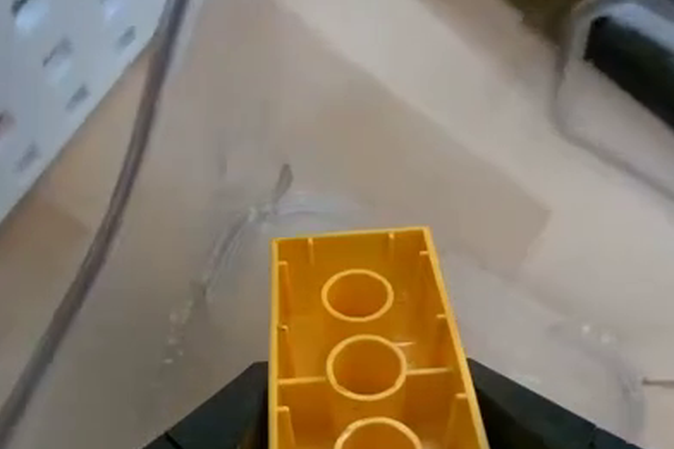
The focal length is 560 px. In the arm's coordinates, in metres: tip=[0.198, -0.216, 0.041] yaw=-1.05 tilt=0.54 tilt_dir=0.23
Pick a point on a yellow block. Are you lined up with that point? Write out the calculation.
Yellow block: at (375, 430)
Where the gripper would land: (374, 394)
Offset right in the image ≈ -0.005 m
Offset up in the image ≈ -0.005 m
Image right, in the arm's axes = (cos(yaw), sin(yaw)) = (cos(-1.05), sin(-1.05)) = (0.498, -0.867)
Image up, in the arm's axes = (-sin(yaw), cos(yaw)) = (0.867, 0.498)
Move = offset right × image right + offset up × image up = -0.005 × (0.498, -0.867) + (-0.005) × (0.867, 0.498) = (-0.007, 0.002) m
Goal = tip + move = (0.198, -0.216) + (-0.007, 0.002) = (0.191, -0.214) m
Length of the move = √((-0.007)² + 0.002²) = 0.007 m
Lined up (within 0.02 m)? 0.007 < 0.02, so yes
